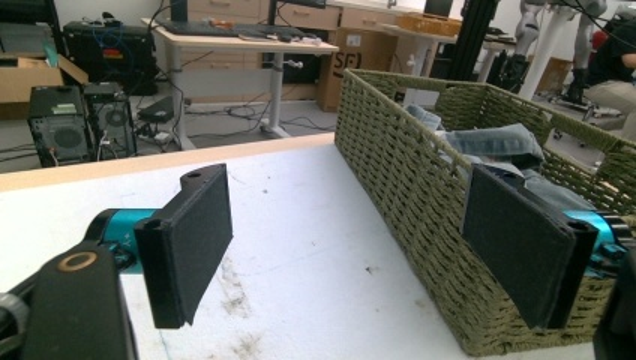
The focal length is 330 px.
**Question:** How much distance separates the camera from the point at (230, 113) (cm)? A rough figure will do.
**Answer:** roughly 244 centimetres

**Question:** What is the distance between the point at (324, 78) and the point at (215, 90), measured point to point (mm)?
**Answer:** roughly 1180 millimetres

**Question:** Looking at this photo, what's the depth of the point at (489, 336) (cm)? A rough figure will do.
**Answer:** roughly 22 centimetres

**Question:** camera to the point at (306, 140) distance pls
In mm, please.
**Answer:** roughly 565 millimetres

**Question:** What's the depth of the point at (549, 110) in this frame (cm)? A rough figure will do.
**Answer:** roughly 43 centimetres

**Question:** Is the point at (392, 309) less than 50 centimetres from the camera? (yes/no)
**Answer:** yes

